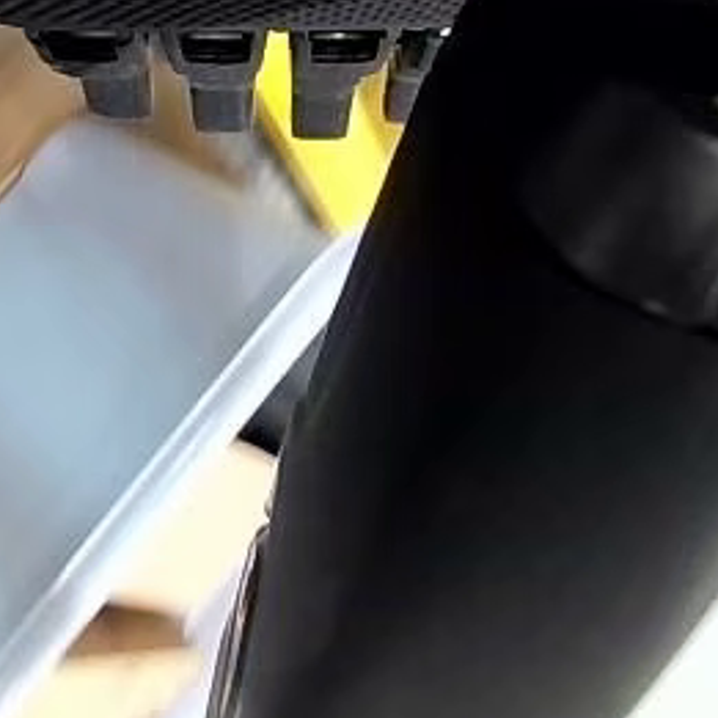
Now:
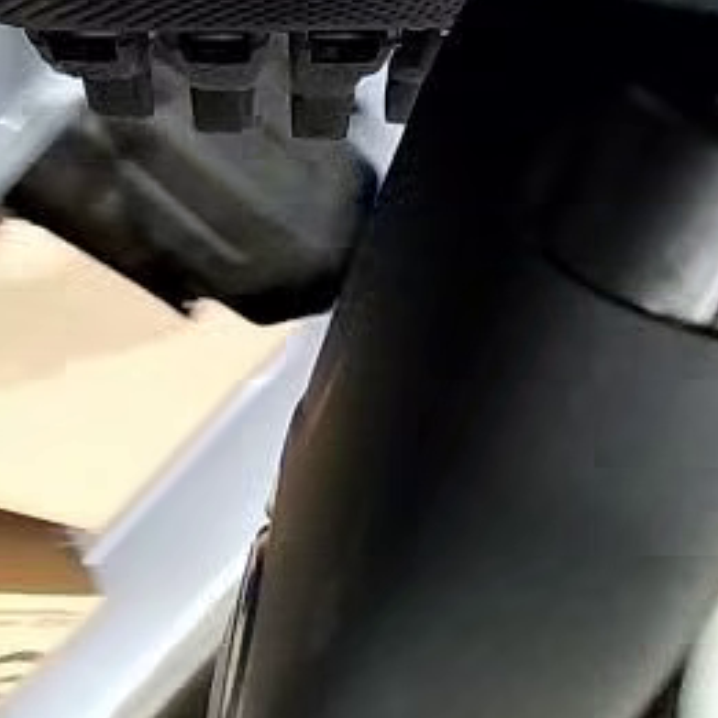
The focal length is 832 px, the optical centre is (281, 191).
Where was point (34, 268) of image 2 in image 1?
hidden
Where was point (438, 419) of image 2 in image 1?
on the gripper
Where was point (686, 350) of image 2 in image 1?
on the gripper
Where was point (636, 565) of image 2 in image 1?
on the gripper
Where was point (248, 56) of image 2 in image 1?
on the gripper
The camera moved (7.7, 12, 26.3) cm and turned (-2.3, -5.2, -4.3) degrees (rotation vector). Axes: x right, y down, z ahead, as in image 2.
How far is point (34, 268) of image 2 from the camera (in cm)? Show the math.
In image 1: hidden, so can't triangulate
Depth ≈ 40.8 cm
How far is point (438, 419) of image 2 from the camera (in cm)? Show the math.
In image 1: it moves with the camera, so can't triangulate
Depth ≈ 7.0 cm
